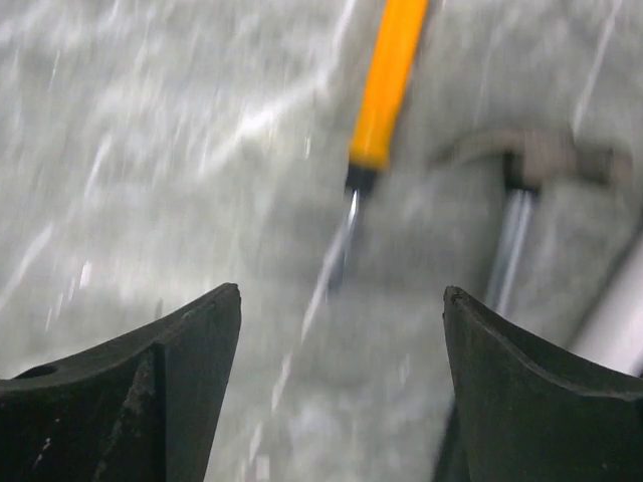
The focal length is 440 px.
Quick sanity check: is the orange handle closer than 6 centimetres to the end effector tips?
no
